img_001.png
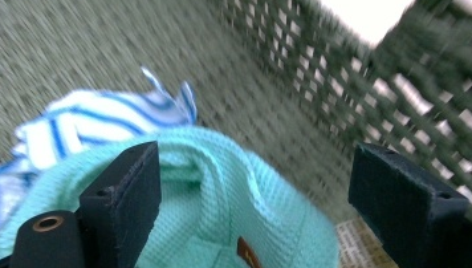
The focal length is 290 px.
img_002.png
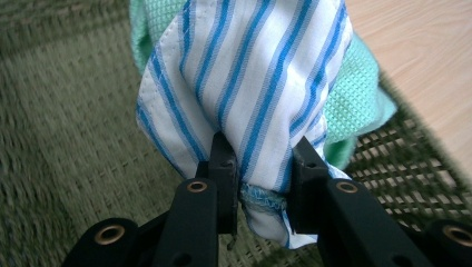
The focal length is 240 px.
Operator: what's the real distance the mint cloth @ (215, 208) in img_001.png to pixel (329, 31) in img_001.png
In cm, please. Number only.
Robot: 9.2
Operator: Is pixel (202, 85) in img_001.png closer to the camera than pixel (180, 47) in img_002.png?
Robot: nope
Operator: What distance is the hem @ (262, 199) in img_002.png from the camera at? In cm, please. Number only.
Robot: 8.7
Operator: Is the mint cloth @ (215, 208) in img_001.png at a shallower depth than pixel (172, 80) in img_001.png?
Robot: yep
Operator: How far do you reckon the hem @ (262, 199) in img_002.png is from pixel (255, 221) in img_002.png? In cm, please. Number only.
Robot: 1.0
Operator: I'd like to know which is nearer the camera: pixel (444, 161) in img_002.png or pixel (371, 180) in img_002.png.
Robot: pixel (444, 161) in img_002.png
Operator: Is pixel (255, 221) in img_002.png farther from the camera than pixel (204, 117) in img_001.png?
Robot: nope
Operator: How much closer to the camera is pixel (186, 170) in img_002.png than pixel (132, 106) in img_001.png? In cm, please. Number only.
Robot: 5.6
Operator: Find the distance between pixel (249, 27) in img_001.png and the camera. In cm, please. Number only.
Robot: 17.5
